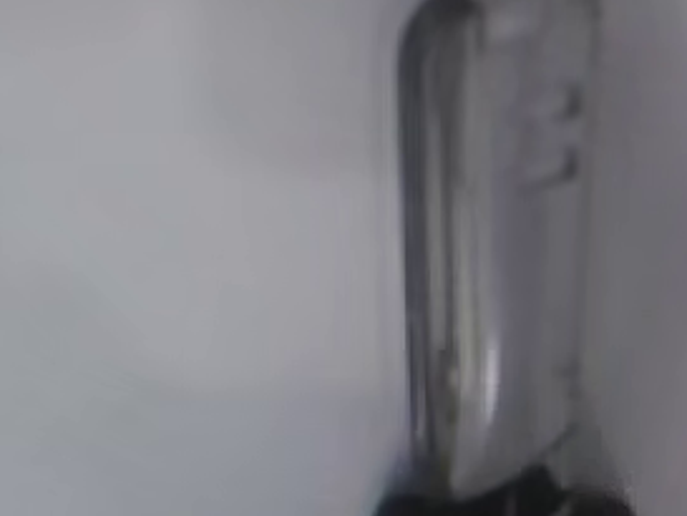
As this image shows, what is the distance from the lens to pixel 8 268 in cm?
11.1

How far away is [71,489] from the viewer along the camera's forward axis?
11.9cm

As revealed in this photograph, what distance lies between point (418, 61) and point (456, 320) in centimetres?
2.2

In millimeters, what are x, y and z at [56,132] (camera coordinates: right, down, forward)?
(-24, -10, 106)

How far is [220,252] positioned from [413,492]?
29 millimetres

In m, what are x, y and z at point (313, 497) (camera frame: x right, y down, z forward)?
(-0.003, 0.022, 0.117)

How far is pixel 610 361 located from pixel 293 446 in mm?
30

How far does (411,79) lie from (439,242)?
14 mm

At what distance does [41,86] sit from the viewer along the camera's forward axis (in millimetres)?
105

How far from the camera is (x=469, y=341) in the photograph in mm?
105

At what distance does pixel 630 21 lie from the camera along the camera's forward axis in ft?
0.324

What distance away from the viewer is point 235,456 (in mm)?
116

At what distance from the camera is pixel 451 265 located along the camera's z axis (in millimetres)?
104

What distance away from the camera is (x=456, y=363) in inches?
4.15

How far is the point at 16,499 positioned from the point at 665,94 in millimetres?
70

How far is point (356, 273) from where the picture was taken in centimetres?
10.8

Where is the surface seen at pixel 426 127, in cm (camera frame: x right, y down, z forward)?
(0.7, -1.1, 10.1)

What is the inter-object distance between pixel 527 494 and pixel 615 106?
3.5cm
